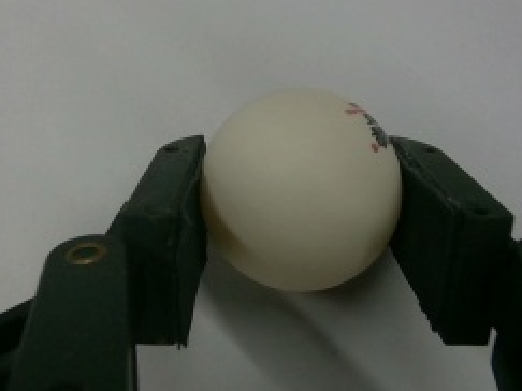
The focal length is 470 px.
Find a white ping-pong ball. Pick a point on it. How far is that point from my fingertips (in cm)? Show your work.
Where the fingertips would meet: at (293, 172), depth ~ 11.2 cm
White ping-pong ball: at (299, 177), depth ~ 6.9 cm
Ahead = object depth - fingertip depth = 6.9 - 11.2 = -4.3 cm
Right of the fingertips ~ -0.3 cm
Down from the fingertips ~ -0.2 cm
Total distance = sqrt(ahead**2 + right**2 + down**2) = sqrt((-4.3)**2 + (-0.3)**2 + (-0.2)**2) = 4.3 cm
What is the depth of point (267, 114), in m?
0.07
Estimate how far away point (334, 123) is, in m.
0.07
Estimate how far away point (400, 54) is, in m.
0.13
